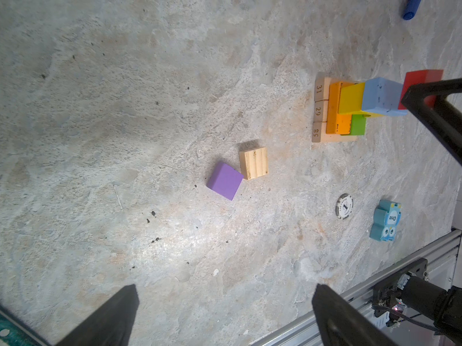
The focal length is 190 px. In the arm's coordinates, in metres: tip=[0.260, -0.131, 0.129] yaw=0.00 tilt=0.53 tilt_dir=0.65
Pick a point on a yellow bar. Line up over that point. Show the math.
Yellow bar: pixel (351, 97)
Spot straight below the gripper: (173, 218)
Gap right in the picture ≈ 0.195 m
Gap up in the picture ≈ 0.123 m
Picture right, in the arm's axes = (cos(yaw), sin(yaw)) = (cos(0.00), sin(0.00)) = (1.000, 0.000)
Picture up, in the arm's axes = (-sin(yaw), cos(yaw)) = (0.000, 1.000)
Move = gap right × picture right + gap up × picture up = 0.195 × (1.000, 0.000) + 0.123 × (0.000, 1.000) = (0.195, 0.123) m
Target = tip + move = (0.260, -0.131) + (0.195, 0.123) = (0.455, -0.008) m
Distance to move = √(0.195² + 0.123²) = 0.231 m
Already lined up (within 0.02 m)? 0.231 ≥ 0.02, so no
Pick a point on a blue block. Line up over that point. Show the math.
Blue block: pixel (383, 98)
Spot straight below the gripper: (173, 218)
Gap right in the picture ≈ 0.202 m
Gap up in the picture ≈ 0.116 m
Picture right, in the arm's axes = (cos(yaw), sin(yaw)) = (cos(0.00), sin(0.00)) = (1.000, 0.000)
Picture up, in the arm's axes = (-sin(yaw), cos(yaw)) = (0.000, 1.000)
Move = gap right × picture right + gap up × picture up = 0.202 × (1.000, 0.000) + 0.116 × (0.000, 1.000) = (0.202, 0.116) m
Target = tip + move = (0.260, -0.131) + (0.202, 0.116) = (0.462, -0.015) m
Distance to move = √(0.202² + 0.116²) = 0.233 m
Already lined up (within 0.02 m)? 0.233 ≥ 0.02, so no
